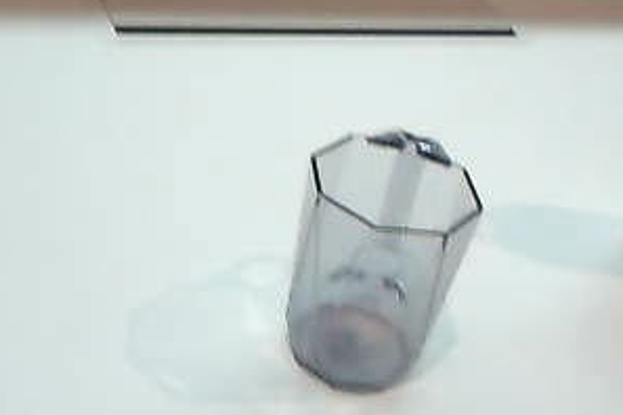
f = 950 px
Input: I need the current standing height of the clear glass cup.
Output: The clear glass cup stands 101 mm high.
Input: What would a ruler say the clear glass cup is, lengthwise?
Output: Tip to tip, the clear glass cup measures about 127 mm.
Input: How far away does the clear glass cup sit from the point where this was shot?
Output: From the viewpoint of this photo, the clear glass cup is 473 mm away.
